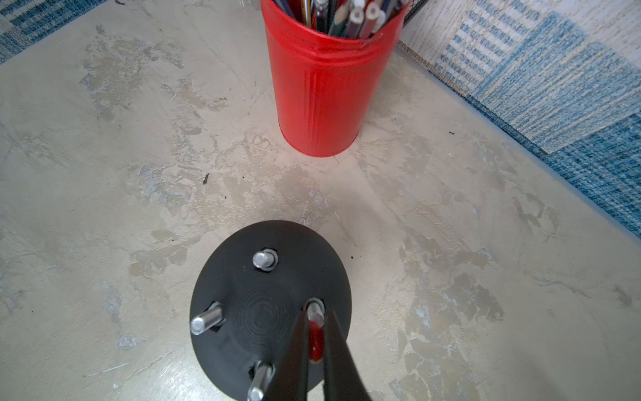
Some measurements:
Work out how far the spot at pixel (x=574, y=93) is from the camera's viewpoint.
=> 0.258 meters
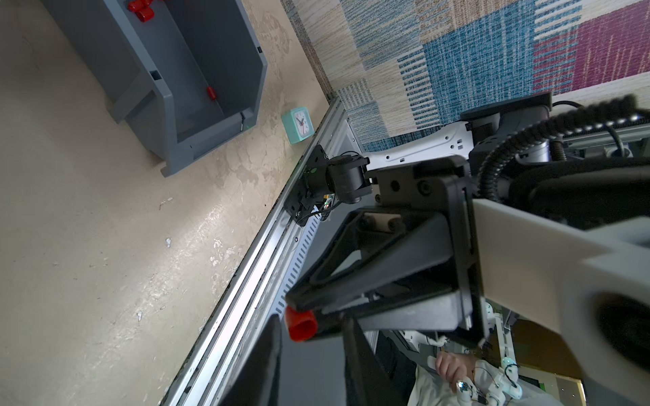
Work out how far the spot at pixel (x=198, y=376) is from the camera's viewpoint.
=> 0.295 meters
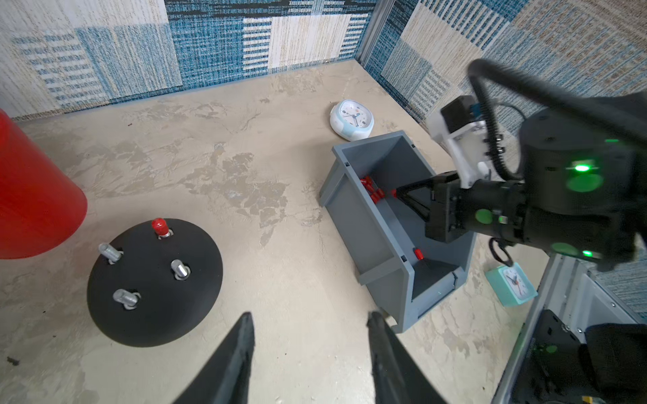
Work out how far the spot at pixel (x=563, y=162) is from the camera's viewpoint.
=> 0.154 meters
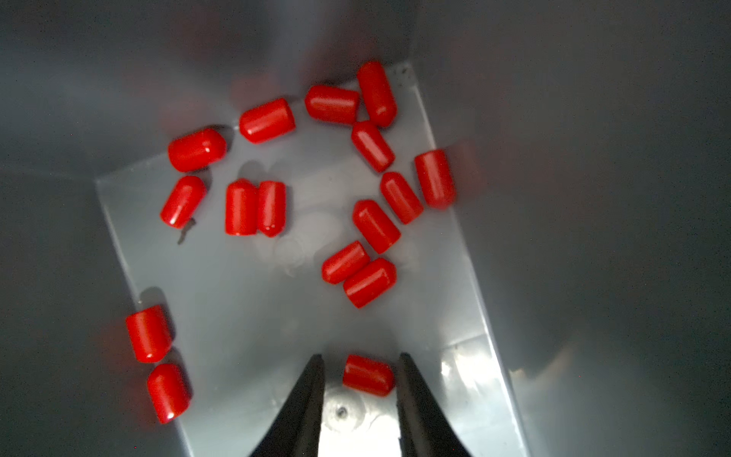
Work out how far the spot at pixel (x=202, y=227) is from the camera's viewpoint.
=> 0.102 meters
